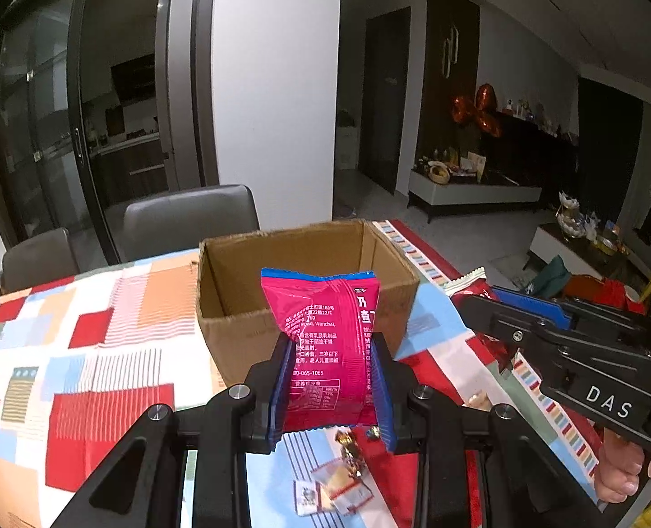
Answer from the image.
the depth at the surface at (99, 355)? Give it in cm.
Maybe 33.6 cm.

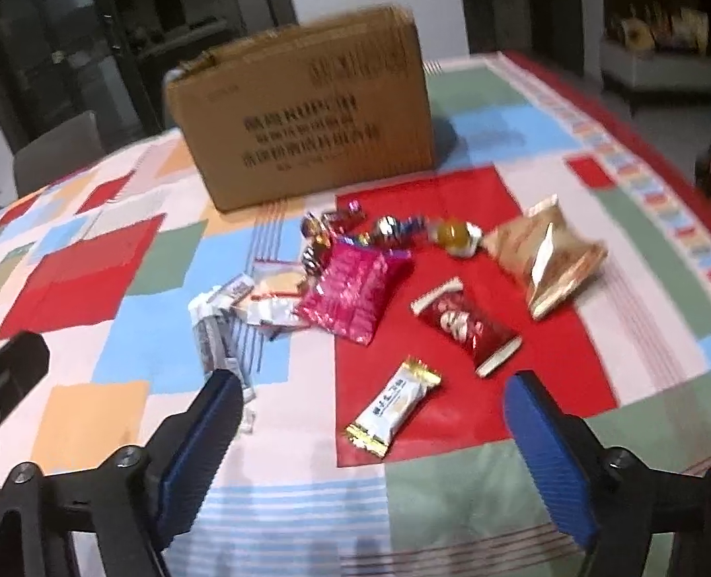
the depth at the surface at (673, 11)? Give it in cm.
Maybe 146.6 cm.

